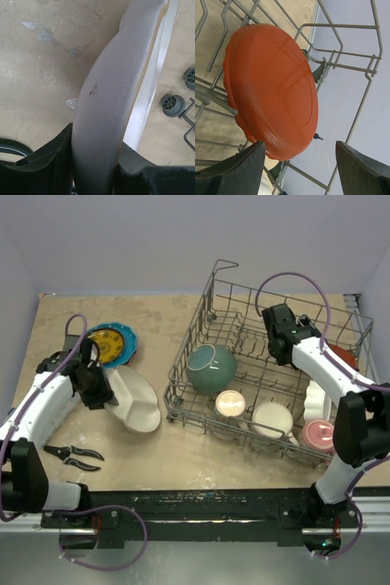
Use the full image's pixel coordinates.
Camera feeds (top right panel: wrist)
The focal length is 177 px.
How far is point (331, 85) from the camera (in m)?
0.43
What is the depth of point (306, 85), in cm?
25.6
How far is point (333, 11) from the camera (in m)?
0.43
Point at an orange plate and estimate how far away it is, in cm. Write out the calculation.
Location: (273, 89)
Edges: (255, 24), (287, 160)
Size in the image = sqrt((287 - 255)^2 + (160 - 24)^2) = 140 px
Real size: about 15.4 cm
Distance = focal length * real size / size in the image = 177 * 15.4 / 140 = 19.5 cm
